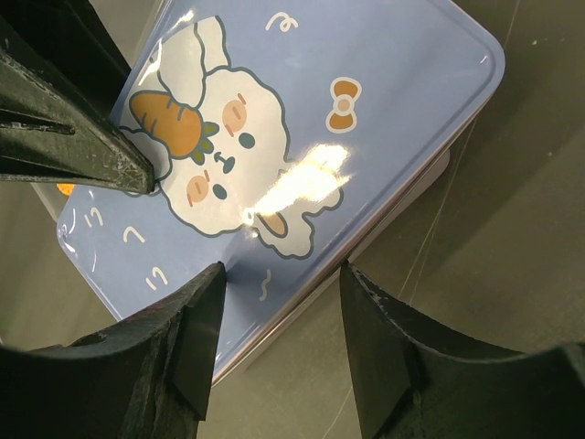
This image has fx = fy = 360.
**In this picture, how far from the camera is the spot at pixel [243, 381] in cm? A rough figure will do. Leave out the unit.**
23

**Which has the larger depth value, the spot at pixel [446, 372] or the spot at pixel [269, 138]?**
spot at pixel [269, 138]

**How far into the scene is the spot at pixel [402, 147], counting from the camera in cm? A rough figure will do. Leave out the unit.**
12

**Can you tell how far the spot at pixel [103, 126] is from the camera in cm? A rough figure will do. Leave out the unit.**
14

**From where this photo was taken, how far away is the spot at pixel [352, 349] in cm? A rough figure will do. Leave out the unit.**
12

**From where this photo was taken, how far away is the spot at pixel [14, 291] in cm? A rough figure will do. Leave out the unit.**
38

**Estimate the real-world distance between the spot at pixel [243, 381] and the spot at pixel [402, 147]. [cm] A rough figure will do. Leave out the unit.**
18

